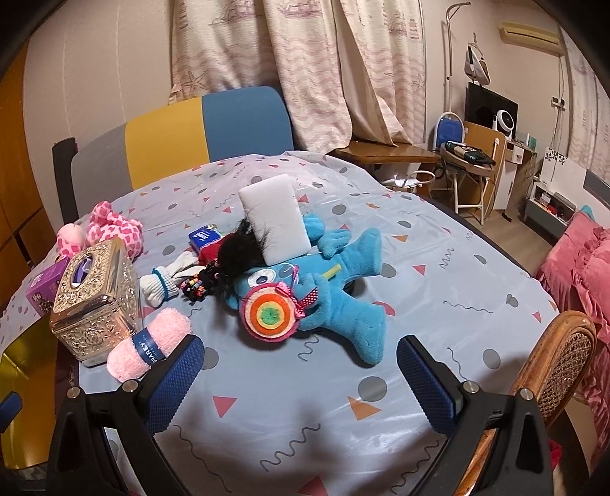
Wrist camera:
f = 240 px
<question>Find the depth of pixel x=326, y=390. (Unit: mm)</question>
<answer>Roughly 211 mm</answer>
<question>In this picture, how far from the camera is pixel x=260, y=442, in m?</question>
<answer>Roughly 0.169 m</answer>
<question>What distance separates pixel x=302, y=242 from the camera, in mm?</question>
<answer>Roughly 271 mm</answer>
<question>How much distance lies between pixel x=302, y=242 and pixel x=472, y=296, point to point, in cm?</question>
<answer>Roughly 27.2 cm</answer>
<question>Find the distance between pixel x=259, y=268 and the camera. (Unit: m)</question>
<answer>Roughly 0.282 m</answer>
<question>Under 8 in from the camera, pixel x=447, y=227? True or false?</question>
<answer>False</answer>
